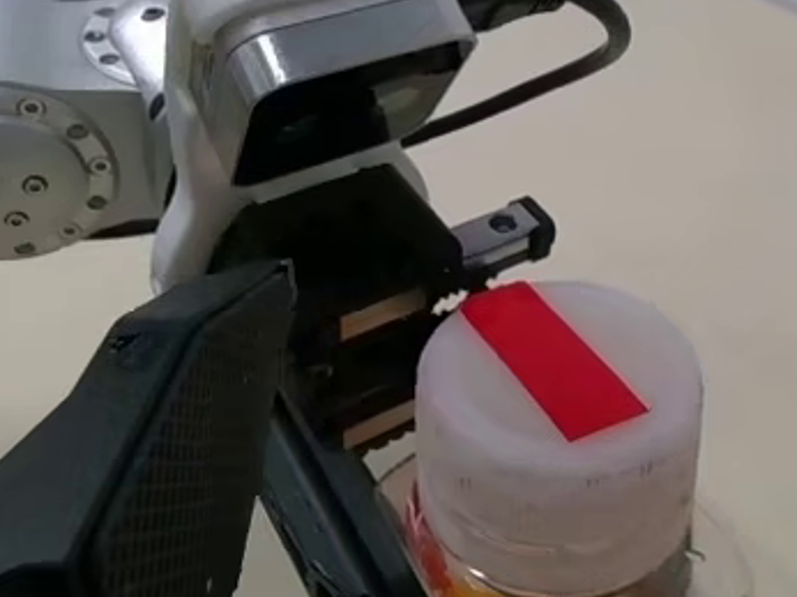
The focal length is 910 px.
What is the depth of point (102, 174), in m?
0.23
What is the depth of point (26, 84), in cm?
21.3
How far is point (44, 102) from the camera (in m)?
0.22
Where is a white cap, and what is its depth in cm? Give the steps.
Pixel: (558, 429)
Opposite edges: (418, 440), (699, 440)
Span in pixels = 699 − 418 = 281 px
True span ≈ 3.7 cm
Distance = focal length × true span ÷ span in pixels = 910 × 3.7 ÷ 281 = 12.0 cm
